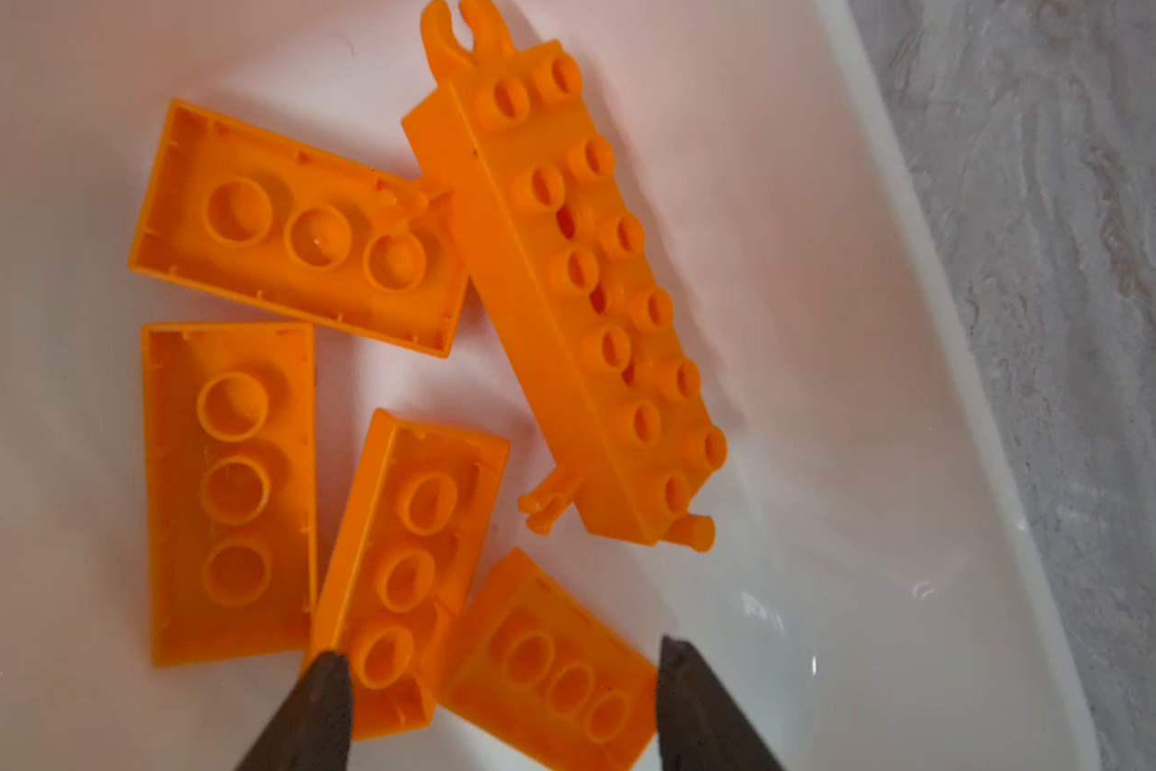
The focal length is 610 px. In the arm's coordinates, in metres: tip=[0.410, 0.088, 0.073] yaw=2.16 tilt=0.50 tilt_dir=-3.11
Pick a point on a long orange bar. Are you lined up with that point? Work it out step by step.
Long orange bar: at (571, 281)
Spot straight below the gripper: (436, 570)
Offset right in the image ~ 0.024 m
Offset up in the image ~ 0.058 m
Image right, in the arm's axes = (cos(yaw), sin(yaw)) = (cos(2.16), sin(2.16)) = (-0.556, 0.831)
Image up, in the arm's axes = (-sin(yaw), cos(yaw)) = (-0.831, -0.556)
Move = offset right * image right + offset up * image up = 0.024 * (-0.556, 0.831) + 0.058 * (-0.831, -0.556) = (-0.062, -0.012) m
Goal = tip + move = (0.410, 0.088) + (-0.062, -0.012) = (0.348, 0.076) m
Length of the move = sqrt((-0.062)**2 + (-0.012)**2) = 0.063 m
Lined up (within 0.02 m)? 0.063 >= 0.02, so no
